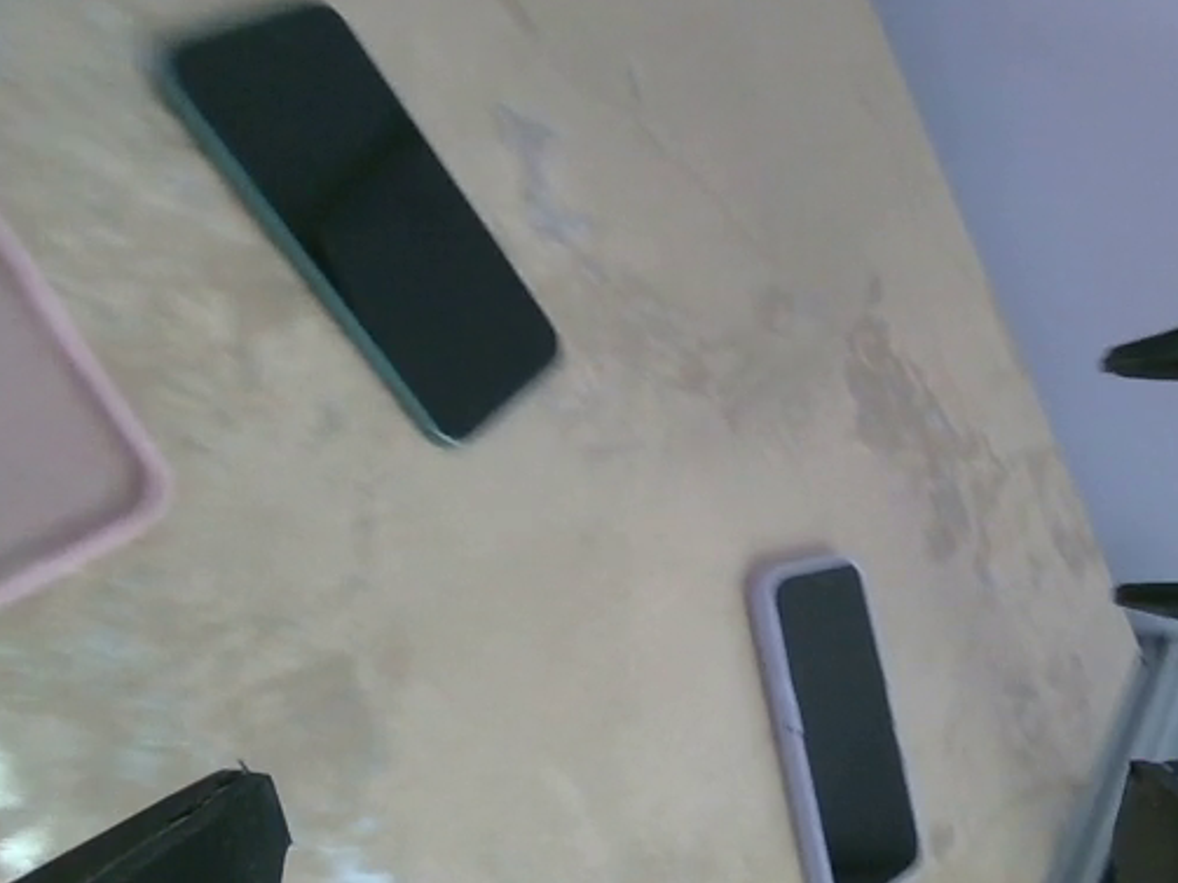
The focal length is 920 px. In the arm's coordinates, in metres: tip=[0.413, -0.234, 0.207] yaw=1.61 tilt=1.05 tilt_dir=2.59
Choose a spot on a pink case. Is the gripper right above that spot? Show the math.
Pink case: at (50, 471)
Going straight down, the gripper lands at: (164, 831)
Gap right in the picture ≈ -0.042 m
Gap up in the picture ≈ 0.085 m
Picture right, in the arm's axes = (cos(yaw), sin(yaw)) = (cos(1.61), sin(1.61)) = (-0.039, 0.999)
Picture up, in the arm's axes = (-sin(yaw), cos(yaw)) = (-0.999, -0.039)
Move = gap right × picture right + gap up × picture up = -0.042 × (-0.039, 0.999) + 0.085 × (-0.999, -0.039) = (-0.083, -0.045) m
Goal = tip + move = (0.413, -0.234) + (-0.083, -0.045) = (0.330, -0.279) m
Distance to move = √((-0.083)² + (-0.045)²) = 0.094 m
Lined up (within 0.02 m)? 0.094 ≥ 0.02, so no
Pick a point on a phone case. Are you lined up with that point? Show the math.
Phone case: at (771, 575)
Going straight down, the gripper lands at: (164, 831)
Gap right in the picture ≈ 0.223 m
Gap up in the picture ≈ 0.106 m
Picture right, in the arm's axes = (cos(yaw), sin(yaw)) = (cos(1.61), sin(1.61)) = (-0.039, 0.999)
Picture up, in the arm's axes = (-sin(yaw), cos(yaw)) = (-0.999, -0.039)
Move = gap right × picture right + gap up × picture up = 0.223 × (-0.039, 0.999) + 0.106 × (-0.999, -0.039) = (-0.115, 0.219) m
Goal = tip + move = (0.413, -0.234) + (-0.115, 0.219) = (0.298, -0.015) m
Distance to move = √((-0.115)² + 0.219²) = 0.247 m
Lined up (within 0.02 m)? 0.247 ≥ 0.02, so no
